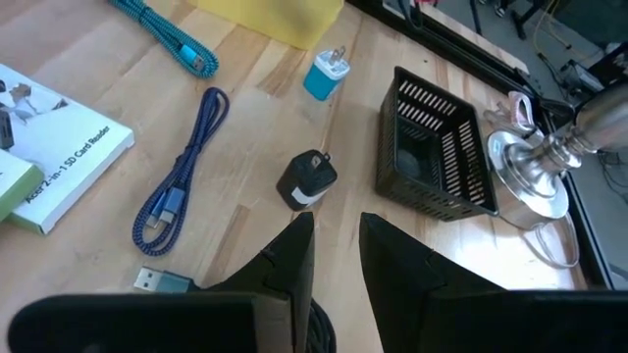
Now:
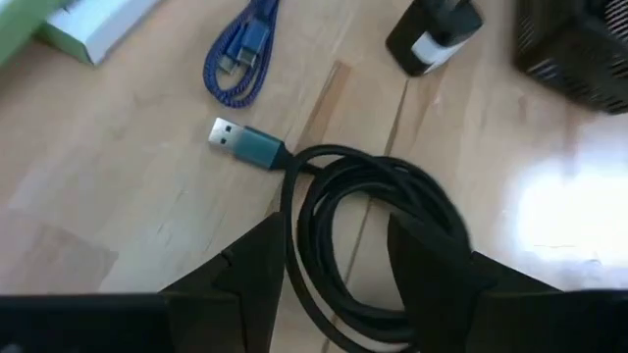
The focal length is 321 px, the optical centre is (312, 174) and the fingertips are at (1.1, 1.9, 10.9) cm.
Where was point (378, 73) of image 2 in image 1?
[269, 210]
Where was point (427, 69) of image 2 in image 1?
[306, 205]
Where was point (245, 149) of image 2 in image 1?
[164, 288]
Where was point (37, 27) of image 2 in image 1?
[6, 216]
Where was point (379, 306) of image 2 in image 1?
out of view
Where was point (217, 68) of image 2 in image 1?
[144, 225]
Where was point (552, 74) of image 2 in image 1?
[398, 197]
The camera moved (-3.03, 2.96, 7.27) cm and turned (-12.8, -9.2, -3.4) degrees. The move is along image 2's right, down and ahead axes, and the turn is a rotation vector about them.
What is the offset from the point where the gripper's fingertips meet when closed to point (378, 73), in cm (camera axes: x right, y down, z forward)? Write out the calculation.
Same point in image 1: (269, 210)
Lens distortion: small
Without the rotation = (269, 210) rotated by (12.8, 9.2, 3.4) degrees = (321, 137)
Shift in y = 137 - 73 = 64 px
Pixels from centre = 137 - 174 = -37 px
Depth = (focal length · move down - pixels from centre · move ahead) / shift = (321 · 2.96 - (-37) · 7.27) / 64 = (950.16 - (-268.99)) / 64 = 1219.15 / 64 = 19.0 cm
Right of the camera = (x - centre x) · depth / focal length = (378 - 312) · 19.0 / 321 = 3.9 cm
Down from the camera = (y - centre y) · depth / focal length = (73 - 174) · 19.0 / 321 = -6.0 cm
Offset = (right, down, depth) - fingertips = (3.9, -6.0, 19.0) - (1.1, 1.9, 10.9) = (2.8, -7.9, 8.1) cm
Between the fingers? no
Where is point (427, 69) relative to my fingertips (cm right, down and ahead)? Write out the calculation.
Same point in image 1: (306, 205)
Lens distortion: small
Without the rotation = (306, 205) rotated by (12.8, 9.2, 3.4) degrees = (358, 134)
Shift in x = 358 - 427 = -69 px
Pixels from centre = 358 - 312 = 46 px
Depth = (focal length · move right - pixels from centre · move ahead) / shift = (321 · (-3.03) - 46 · 7.27) / (-69) = (-972.63 - 334.42) / (-69) = -1307.05 / (-69) = 18.9 cm
Right of the camera = (x - centre x) · depth / focal length = (427 - 312) · 18.9 / 321 = 6.8 cm
Down from the camera = (y - centre y) · depth / focal length = (69 - 174) · 18.9 / 321 = -6.2 cm
Offset = (right, down, depth) - fingertips = (6.8, -6.2, 18.9) - (1.1, 1.9, 10.9) = (5.7, -8.1, 8.0) cm
Between the fingers? no
